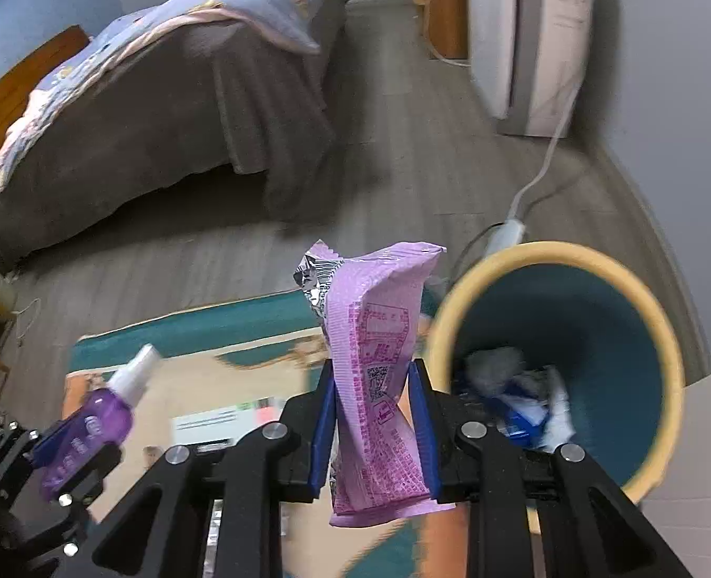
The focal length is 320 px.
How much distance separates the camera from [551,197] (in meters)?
0.63

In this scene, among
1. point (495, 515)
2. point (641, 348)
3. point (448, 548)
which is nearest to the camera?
point (495, 515)

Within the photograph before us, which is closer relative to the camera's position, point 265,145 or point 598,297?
point 598,297

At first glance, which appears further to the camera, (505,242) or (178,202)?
(178,202)

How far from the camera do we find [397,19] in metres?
1.62

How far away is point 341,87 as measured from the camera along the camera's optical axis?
1.06 meters

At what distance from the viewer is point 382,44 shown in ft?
4.31

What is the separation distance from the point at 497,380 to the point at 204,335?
0.36 meters

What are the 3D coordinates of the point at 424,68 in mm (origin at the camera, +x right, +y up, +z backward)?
(267, 900, -1069)

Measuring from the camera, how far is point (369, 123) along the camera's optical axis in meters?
0.88

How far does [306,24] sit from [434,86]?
0.57m

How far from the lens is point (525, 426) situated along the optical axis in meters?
0.35

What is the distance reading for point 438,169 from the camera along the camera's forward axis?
72.7 cm

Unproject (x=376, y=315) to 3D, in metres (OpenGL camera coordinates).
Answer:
(0.007, -0.009, -0.107)

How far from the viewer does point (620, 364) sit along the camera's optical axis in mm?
263

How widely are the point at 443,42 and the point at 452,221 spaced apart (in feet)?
3.33

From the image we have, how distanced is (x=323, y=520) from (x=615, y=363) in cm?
34.4

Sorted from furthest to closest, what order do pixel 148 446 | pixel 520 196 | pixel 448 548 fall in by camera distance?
1. pixel 520 196
2. pixel 148 446
3. pixel 448 548

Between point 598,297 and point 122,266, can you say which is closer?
point 598,297

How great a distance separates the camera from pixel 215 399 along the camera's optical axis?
288mm

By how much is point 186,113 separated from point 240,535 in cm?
70.9

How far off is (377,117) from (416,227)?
0.48m

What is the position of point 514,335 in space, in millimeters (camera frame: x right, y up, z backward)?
(205, -61, -381)
